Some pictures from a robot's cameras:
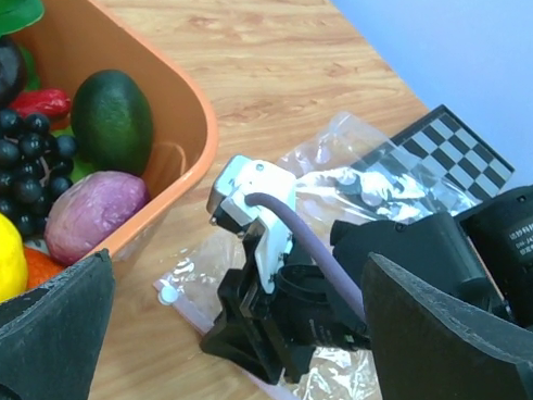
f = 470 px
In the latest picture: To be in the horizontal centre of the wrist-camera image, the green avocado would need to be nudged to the right.
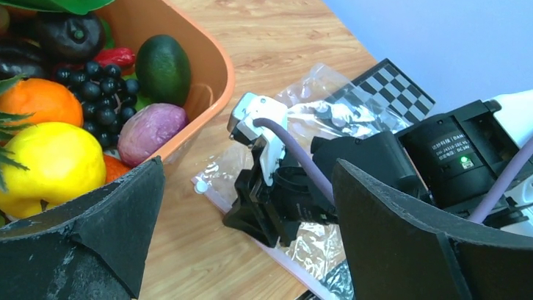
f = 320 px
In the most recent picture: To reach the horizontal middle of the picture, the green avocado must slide right.
